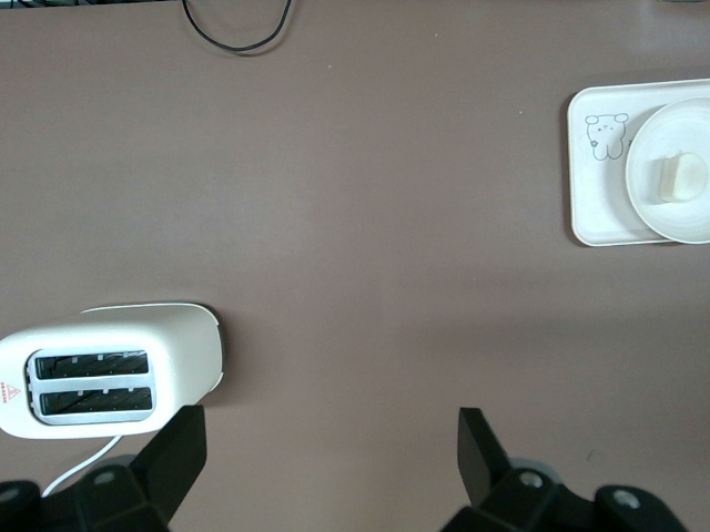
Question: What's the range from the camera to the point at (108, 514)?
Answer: 8.6 cm

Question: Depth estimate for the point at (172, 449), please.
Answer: 12.4 cm

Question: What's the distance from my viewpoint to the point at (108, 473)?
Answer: 10.5 cm

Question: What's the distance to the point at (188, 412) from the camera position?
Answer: 14.2 cm

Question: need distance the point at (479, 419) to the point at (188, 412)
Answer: 9.6 cm

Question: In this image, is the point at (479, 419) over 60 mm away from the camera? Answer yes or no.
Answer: yes

